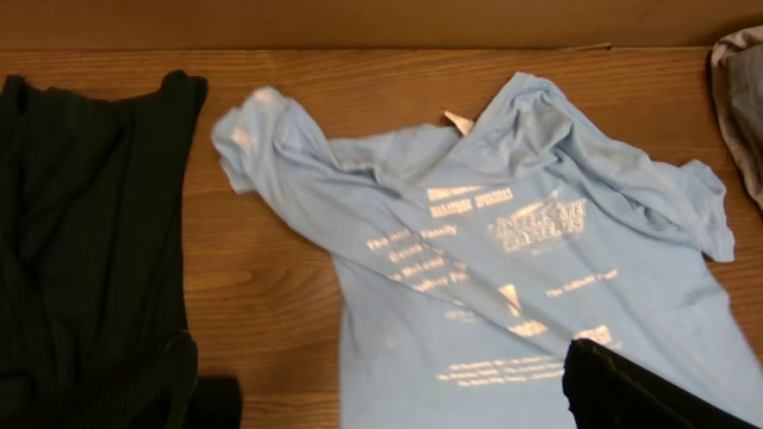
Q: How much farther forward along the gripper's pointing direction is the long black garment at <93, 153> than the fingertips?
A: 30.5 centimetres
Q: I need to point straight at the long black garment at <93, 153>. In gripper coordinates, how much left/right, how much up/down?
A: 29.3 centimetres left; 4.2 centimetres down
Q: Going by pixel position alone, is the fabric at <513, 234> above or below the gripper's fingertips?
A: above
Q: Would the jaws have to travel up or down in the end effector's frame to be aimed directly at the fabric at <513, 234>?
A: down
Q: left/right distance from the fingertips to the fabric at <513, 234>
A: 14.6 centimetres right
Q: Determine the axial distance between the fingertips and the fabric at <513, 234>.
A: 31.1 centimetres
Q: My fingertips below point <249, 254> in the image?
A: yes
